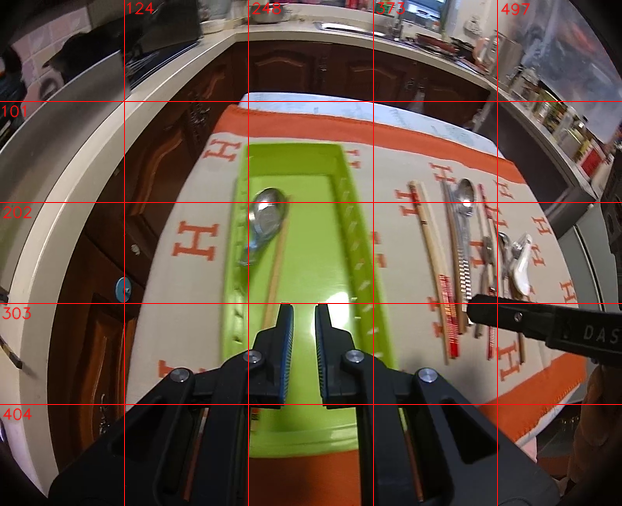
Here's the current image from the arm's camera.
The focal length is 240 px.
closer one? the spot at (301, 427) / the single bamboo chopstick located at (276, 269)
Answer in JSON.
{"answer": "spot at (301, 427)"}
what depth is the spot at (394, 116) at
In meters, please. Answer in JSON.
{"answer_m": 0.440}
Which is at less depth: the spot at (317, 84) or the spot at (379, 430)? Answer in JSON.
{"answer": "spot at (379, 430)"}
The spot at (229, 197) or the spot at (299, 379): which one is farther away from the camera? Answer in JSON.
{"answer": "spot at (229, 197)"}
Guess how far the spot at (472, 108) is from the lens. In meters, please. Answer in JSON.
{"answer_m": 0.780}
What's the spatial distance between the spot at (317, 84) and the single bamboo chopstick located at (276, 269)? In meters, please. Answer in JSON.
{"answer_m": 0.844}
